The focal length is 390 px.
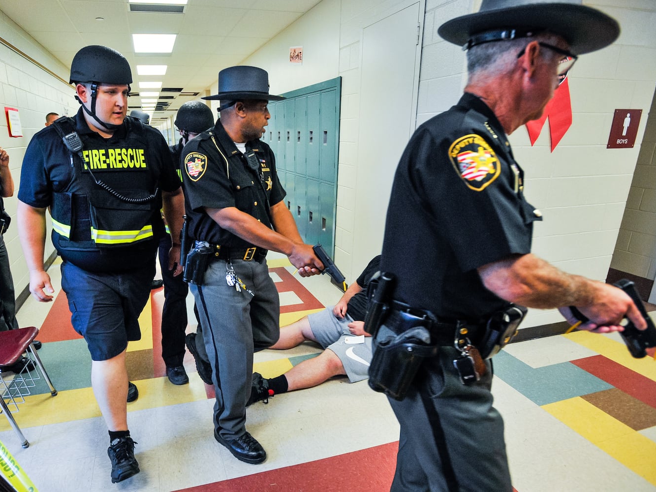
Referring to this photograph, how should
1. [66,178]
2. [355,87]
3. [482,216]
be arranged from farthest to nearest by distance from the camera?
[355,87] > [66,178] > [482,216]

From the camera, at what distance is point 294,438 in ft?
5.89

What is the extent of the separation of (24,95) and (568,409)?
5.50 m

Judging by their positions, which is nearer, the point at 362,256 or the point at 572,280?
the point at 572,280

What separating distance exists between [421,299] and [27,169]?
5.06 ft

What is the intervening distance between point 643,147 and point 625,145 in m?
1.22

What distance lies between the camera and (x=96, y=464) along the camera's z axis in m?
1.63

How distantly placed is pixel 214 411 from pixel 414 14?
2562mm

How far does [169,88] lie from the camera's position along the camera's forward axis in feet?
35.1

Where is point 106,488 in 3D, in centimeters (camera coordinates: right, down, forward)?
(-86, 94, 152)

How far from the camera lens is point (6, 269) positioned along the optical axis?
90.7 inches

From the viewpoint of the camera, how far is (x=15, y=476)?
3.57 feet

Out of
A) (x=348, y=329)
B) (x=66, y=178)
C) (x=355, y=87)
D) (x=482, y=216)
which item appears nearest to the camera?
(x=482, y=216)

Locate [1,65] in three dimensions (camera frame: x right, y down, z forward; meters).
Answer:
(-2.85, -1.58, 3.43)

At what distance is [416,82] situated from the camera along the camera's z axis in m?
2.53

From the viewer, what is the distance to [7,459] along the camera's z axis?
1.10 m

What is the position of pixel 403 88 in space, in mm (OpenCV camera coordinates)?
(515, -1075, 2672)

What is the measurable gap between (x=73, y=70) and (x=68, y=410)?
1.60 m

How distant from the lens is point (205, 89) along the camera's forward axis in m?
10.8

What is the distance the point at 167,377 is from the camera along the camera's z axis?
2259 mm

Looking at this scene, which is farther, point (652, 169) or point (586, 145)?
point (652, 169)

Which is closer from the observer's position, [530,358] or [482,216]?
[482,216]

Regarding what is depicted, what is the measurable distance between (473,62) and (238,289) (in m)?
1.12
